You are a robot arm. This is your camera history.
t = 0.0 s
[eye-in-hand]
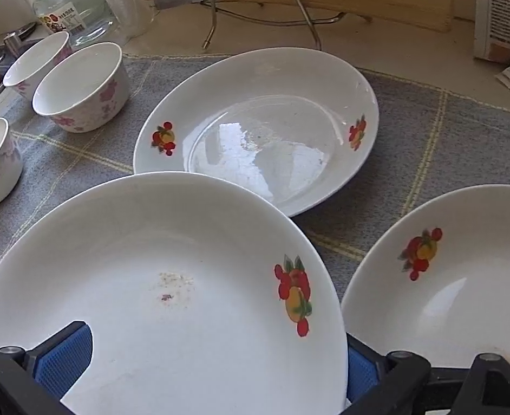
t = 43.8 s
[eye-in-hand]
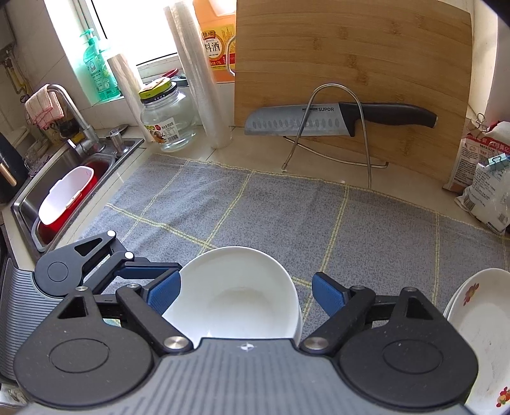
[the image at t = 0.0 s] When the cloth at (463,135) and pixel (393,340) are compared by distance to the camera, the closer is pixel (393,340).
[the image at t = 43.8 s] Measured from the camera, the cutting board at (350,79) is 247 mm away.
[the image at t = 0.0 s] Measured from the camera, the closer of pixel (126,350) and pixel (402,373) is pixel (402,373).
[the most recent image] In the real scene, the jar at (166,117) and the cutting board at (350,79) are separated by 341 mm, point to point.
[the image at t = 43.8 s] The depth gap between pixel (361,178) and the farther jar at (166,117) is 94 mm.
